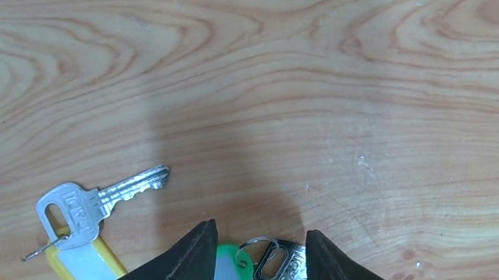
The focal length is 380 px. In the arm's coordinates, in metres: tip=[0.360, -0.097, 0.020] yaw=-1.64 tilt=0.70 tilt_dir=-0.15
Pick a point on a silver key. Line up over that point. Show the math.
Silver key: at (84, 208)
Going straight down, the gripper lands at: (257, 227)
Gap right in the picture ≈ -0.068 m
Gap up in the picture ≈ 0.008 m
Picture right, in the arm's axes = (cos(yaw), sin(yaw)) = (cos(-1.64), sin(-1.64)) = (-0.069, -0.998)
Picture up, in the arm's axes = (-sin(yaw), cos(yaw)) = (0.998, -0.069)
Move = gap right × picture right + gap up × picture up = -0.068 × (-0.069, -0.998) + 0.008 × (0.998, -0.069) = (0.013, 0.067) m
Goal = tip + move = (0.360, -0.097) + (0.013, 0.067) = (0.373, -0.030) m
Distance to move = √(0.013² + 0.067²) = 0.068 m
Lined up before moving (within 0.02 m)? 0.068 ≥ 0.02, so no
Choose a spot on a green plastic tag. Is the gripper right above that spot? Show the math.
Green plastic tag: at (233, 272)
Going straight down, the gripper lands at: (257, 227)
Gap right in the picture ≈ -0.010 m
Gap up in the picture ≈ -0.019 m
Picture right, in the arm's axes = (cos(yaw), sin(yaw)) = (cos(-1.64), sin(-1.64)) = (-0.069, -0.998)
Picture up, in the arm's axes = (-sin(yaw), cos(yaw)) = (0.998, -0.069)
Move = gap right × picture right + gap up × picture up = -0.010 × (-0.069, -0.998) + (-0.019) × (0.998, -0.069) = (-0.018, 0.011) m
Goal = tip + move = (0.360, -0.097) + (-0.018, 0.011) = (0.342, -0.086) m
Distance to move = √((-0.018)² + 0.011²) = 0.021 m
Lined up (within 0.02 m)? 0.021 ≥ 0.02, so no
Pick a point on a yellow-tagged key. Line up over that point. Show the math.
Yellow-tagged key: at (86, 267)
Going straight down, the gripper lands at: (257, 227)
Gap right in the picture ≈ -0.069 m
Gap up in the picture ≈ -0.017 m
Picture right, in the arm's axes = (cos(yaw), sin(yaw)) = (cos(-1.64), sin(-1.64)) = (-0.069, -0.998)
Picture up, in the arm's axes = (-sin(yaw), cos(yaw)) = (0.998, -0.069)
Move = gap right × picture right + gap up × picture up = -0.069 × (-0.069, -0.998) + (-0.017) × (0.998, -0.069) = (-0.012, 0.070) m
Goal = tip + move = (0.360, -0.097) + (-0.012, 0.070) = (0.348, -0.027) m
Distance to move = √((-0.012)² + 0.070²) = 0.071 m
Lined up before moving (within 0.02 m)? 0.071 ≥ 0.02, so no
